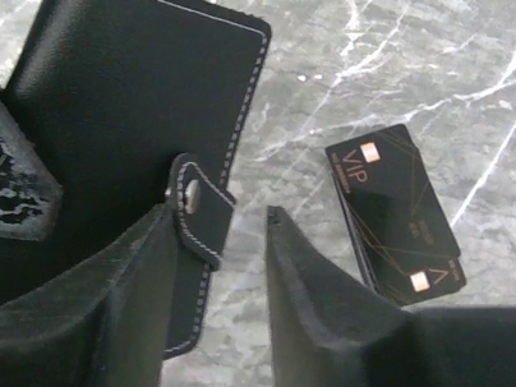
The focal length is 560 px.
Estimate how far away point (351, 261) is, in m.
0.32
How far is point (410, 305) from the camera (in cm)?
31.0
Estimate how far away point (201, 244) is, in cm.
14.3
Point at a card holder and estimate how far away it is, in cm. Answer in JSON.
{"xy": [129, 87], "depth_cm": 12.6}
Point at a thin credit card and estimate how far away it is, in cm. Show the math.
Location: (394, 213)
Edge pixels: (350, 231), (439, 204)
Apparent span = √((439 - 350)² + (231 - 204)²) = 93 px
True span ≈ 5.6 cm
Distance from the camera = focal length × true span / apparent span = 560 × 5.6 / 93 = 33.7 cm
